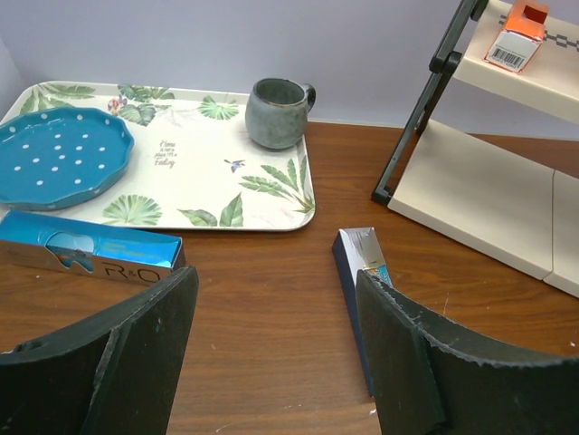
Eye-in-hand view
- After a pan to centre the grey-and-teal box at (34,240) that goes twice as far as needed, on which side of centre does the grey-and-teal box at (34,240) end up, right or left?
= right
- Should a rope on the grey-and-teal box at (34,240) be pulled rightwards to centre it in the frame?
= yes
